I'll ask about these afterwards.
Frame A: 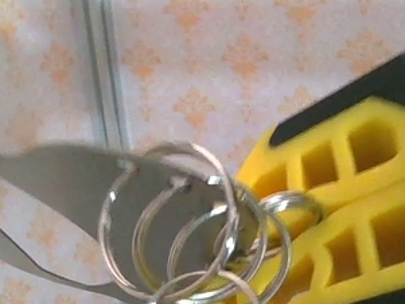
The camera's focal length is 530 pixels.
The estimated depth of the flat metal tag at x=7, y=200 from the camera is 604 mm.
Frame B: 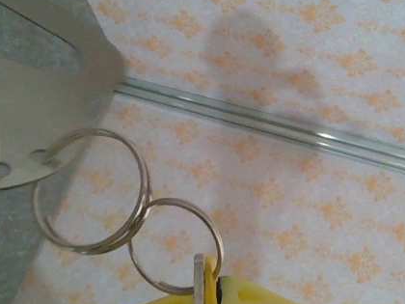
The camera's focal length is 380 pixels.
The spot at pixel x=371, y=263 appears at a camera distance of 623 mm.
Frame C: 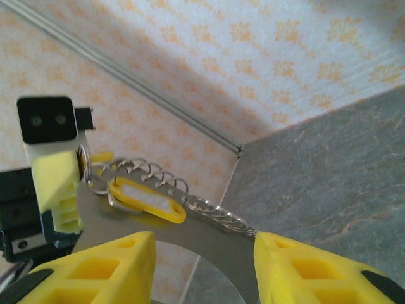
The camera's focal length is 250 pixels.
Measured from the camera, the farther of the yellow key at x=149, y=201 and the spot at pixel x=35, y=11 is the spot at pixel x=35, y=11.
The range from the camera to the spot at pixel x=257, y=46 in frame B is 555 mm.
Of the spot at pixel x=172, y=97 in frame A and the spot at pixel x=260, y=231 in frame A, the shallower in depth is the spot at pixel x=260, y=231 in frame A.
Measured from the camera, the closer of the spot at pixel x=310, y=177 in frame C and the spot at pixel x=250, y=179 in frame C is the spot at pixel x=310, y=177 in frame C.
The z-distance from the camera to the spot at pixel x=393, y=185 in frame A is 97 mm.
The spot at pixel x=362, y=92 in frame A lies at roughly 110 mm from the camera.
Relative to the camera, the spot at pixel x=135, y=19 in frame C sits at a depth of 600 mm.
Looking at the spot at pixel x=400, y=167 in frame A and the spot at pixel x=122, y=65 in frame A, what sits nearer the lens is the spot at pixel x=400, y=167 in frame A.
